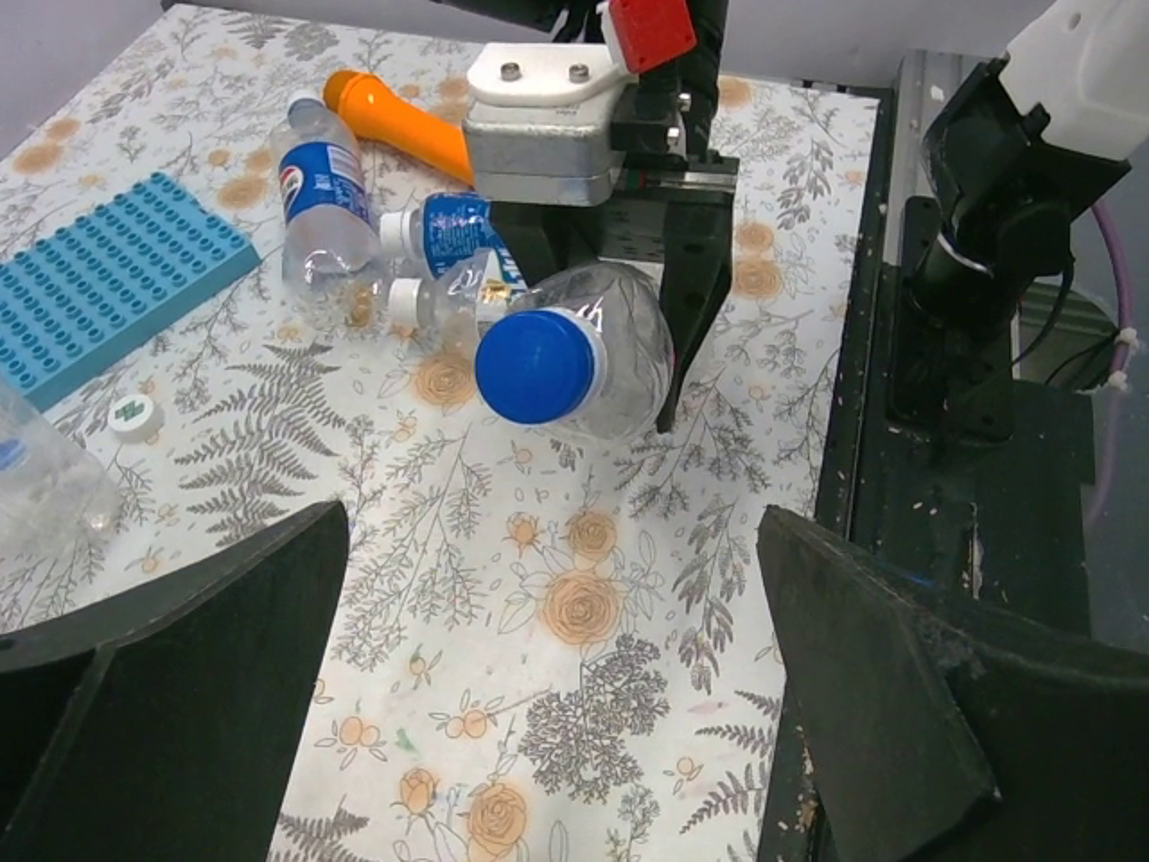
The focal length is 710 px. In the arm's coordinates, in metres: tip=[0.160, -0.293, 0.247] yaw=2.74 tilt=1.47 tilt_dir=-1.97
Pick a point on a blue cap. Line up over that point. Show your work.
Blue cap: at (535, 358)
Going straight down, the gripper lands at: (579, 739)
Gap right in the image: about -0.005 m
Gap up in the image: about 0.050 m
Image right, in the arm's axes = (cos(yaw), sin(yaw)) = (cos(2.74), sin(2.74)) = (-0.920, 0.391)
Image up, in the arm's axes = (-sin(yaw), cos(yaw)) = (-0.391, -0.920)
Move = gap right * image right + gap up * image up = -0.005 * (-0.920, 0.391) + 0.050 * (-0.391, -0.920) = (-0.015, -0.048) m
Target = tip + move = (0.160, -0.293) + (-0.015, -0.048) = (0.145, -0.341) m
Distance to move = sqrt((-0.015)^2 + (-0.048)^2) = 0.050 m
Lined up already (within 0.02 m)? 0.050 >= 0.02, so no
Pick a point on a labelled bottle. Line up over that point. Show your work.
Labelled bottle: at (58, 492)
Going straight down, the gripper lands at: (579, 739)
Gap right in the image: about -0.301 m
Gap up in the image: about 0.131 m
Image right, in the arm's axes = (cos(yaw), sin(yaw)) = (cos(2.74), sin(2.74)) = (-0.920, 0.391)
Image up, in the arm's axes = (-sin(yaw), cos(yaw)) = (-0.391, -0.920)
Move = gap right * image right + gap up * image up = -0.301 * (-0.920, 0.391) + 0.131 * (-0.391, -0.920) = (0.226, -0.238) m
Target = tip + move = (0.160, -0.293) + (0.226, -0.238) = (0.386, -0.531) m
Distance to move = sqrt(0.226^2 + (-0.238)^2) = 0.328 m
Lined up already (within 0.02 m)? 0.328 >= 0.02, so no
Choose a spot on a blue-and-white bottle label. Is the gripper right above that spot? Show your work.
Blue-and-white bottle label: at (320, 171)
Going straight down, the gripper lands at: (579, 739)
Gap right in the image: about -0.169 m
Gap up in the image: about 0.345 m
Image right, in the arm's axes = (cos(yaw), sin(yaw)) = (cos(2.74), sin(2.74)) = (-0.920, 0.391)
Image up, in the arm's axes = (-sin(yaw), cos(yaw)) = (-0.391, -0.920)
Move = gap right * image right + gap up * image up = -0.169 * (-0.920, 0.391) + 0.345 * (-0.391, -0.920) = (0.021, -0.383) m
Target = tip + move = (0.160, -0.293) + (0.021, -0.383) = (0.181, -0.676) m
Distance to move = sqrt(0.021^2 + (-0.383)^2) = 0.384 m
Lined up (within 0.02 m)? 0.384 >= 0.02, so no
